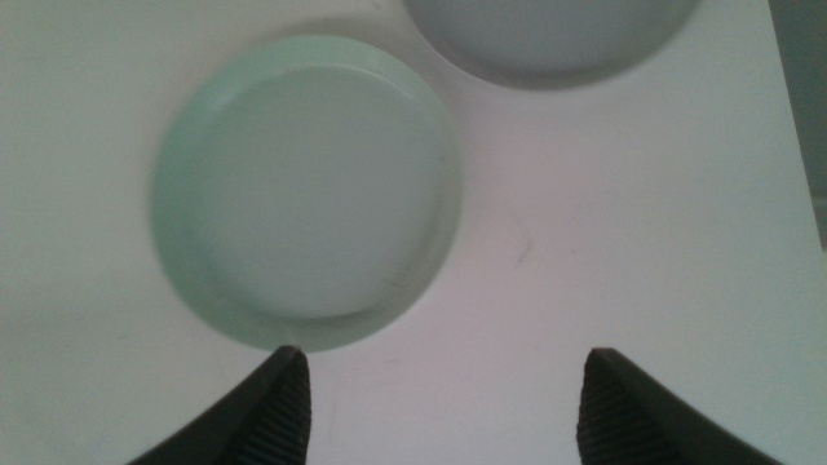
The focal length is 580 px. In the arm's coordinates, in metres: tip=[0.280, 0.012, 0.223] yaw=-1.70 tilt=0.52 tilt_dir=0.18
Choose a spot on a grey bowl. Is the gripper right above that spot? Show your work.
Grey bowl: at (549, 31)
Spot straight below the gripper: (490, 339)
Offset right in the picture ≈ 0.036 m
Offset up in the picture ≈ 0.181 m
Picture right, in the arm's axes = (cos(yaw), sin(yaw)) = (cos(-1.70), sin(-1.70)) = (-0.129, -0.992)
Picture up, in the arm's axes = (-sin(yaw), cos(yaw)) = (0.992, -0.129)
Move = offset right × picture right + offset up × picture up = 0.036 × (-0.129, -0.992) + 0.181 × (0.992, -0.129) = (0.175, -0.059) m
Goal = tip + move = (0.280, 0.012) + (0.175, -0.059) = (0.455, -0.047) m
Distance to move = √(0.175² + (-0.059)²) = 0.185 m
Lined up (within 0.02 m)? 0.185 ≥ 0.02, so no
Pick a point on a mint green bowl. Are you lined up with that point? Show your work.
Mint green bowl: at (308, 191)
Spot straight below the gripper: (490, 339)
Offset right in the picture ≈ -0.109 m
Offset up in the picture ≈ 0.087 m
Picture right, in the arm's axes = (cos(yaw), sin(yaw)) = (cos(-1.70), sin(-1.70)) = (-0.129, -0.992)
Picture up, in the arm's axes = (-sin(yaw), cos(yaw)) = (0.992, -0.129)
Move = offset right × picture right + offset up × picture up = -0.109 × (-0.129, -0.992) + 0.087 × (0.992, -0.129) = (0.100, 0.097) m
Goal = tip + move = (0.280, 0.012) + (0.100, 0.097) = (0.380, 0.109) m
Distance to move = √(0.100² + 0.097²) = 0.139 m
Lined up (within 0.02 m)? 0.139 ≥ 0.02, so no
